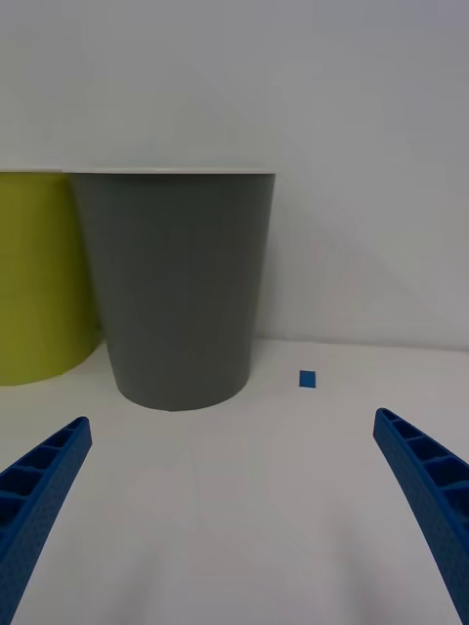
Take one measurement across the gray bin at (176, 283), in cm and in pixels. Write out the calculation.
Physical size ≈ 15.7 cm
Opposite edges: (96, 291), (257, 292)
Apparent size = √((257 − 96)² + (292 − 291)²) = 161 px
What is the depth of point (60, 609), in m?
0.210
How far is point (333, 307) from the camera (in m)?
0.533
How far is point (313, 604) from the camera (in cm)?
21.4
